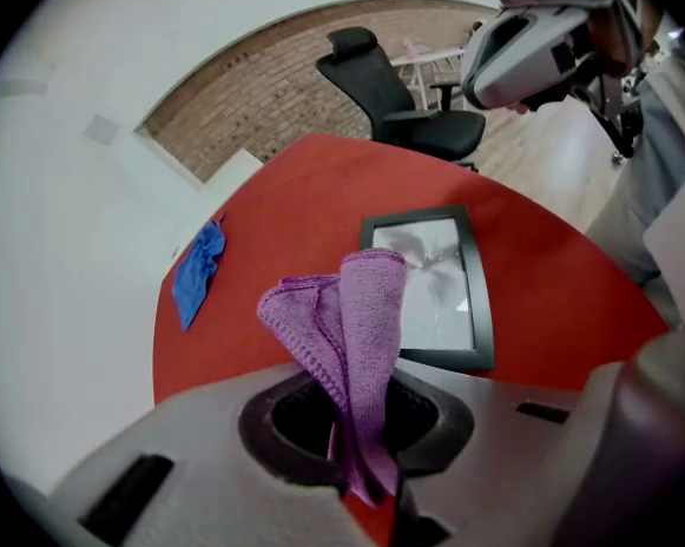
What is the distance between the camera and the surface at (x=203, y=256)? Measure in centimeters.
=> 34.5 cm
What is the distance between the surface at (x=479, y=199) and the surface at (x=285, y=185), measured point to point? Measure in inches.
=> 13.9 in
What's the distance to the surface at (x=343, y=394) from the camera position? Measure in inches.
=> 3.2 in
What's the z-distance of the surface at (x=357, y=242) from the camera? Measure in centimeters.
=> 19.9 cm
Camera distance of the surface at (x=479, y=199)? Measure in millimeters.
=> 158 mm
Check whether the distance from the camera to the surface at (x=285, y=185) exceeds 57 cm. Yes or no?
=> no
